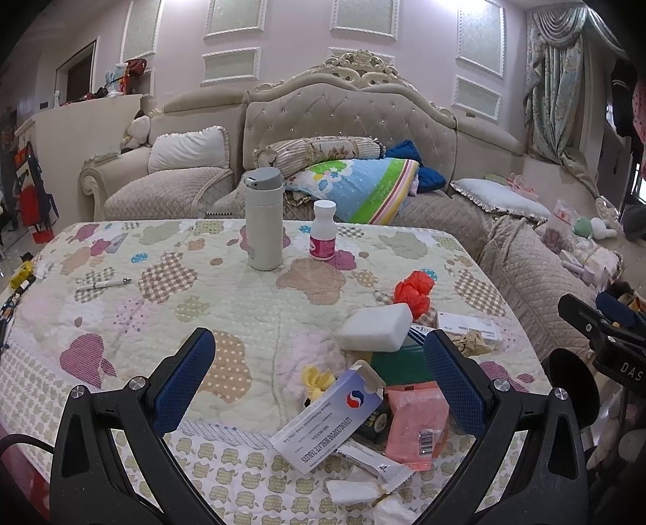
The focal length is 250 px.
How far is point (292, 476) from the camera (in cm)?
17.2
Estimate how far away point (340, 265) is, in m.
0.466
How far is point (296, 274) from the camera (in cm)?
43.3
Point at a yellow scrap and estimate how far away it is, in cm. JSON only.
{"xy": [319, 381], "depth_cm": 24.1}
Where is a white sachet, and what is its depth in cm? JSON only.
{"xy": [376, 464], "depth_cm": 15.6}
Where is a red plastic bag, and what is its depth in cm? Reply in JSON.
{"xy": [416, 292], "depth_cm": 34.3}
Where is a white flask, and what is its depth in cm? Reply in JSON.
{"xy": [263, 220], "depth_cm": 38.3}
